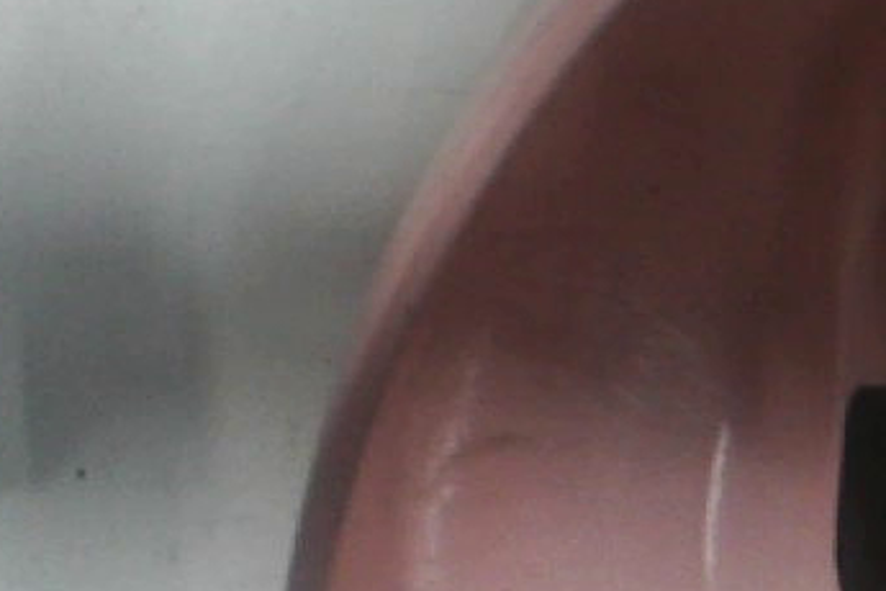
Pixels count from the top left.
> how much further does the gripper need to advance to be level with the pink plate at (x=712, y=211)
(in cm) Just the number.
1.3
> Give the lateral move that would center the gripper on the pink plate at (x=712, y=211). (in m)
right 0.033
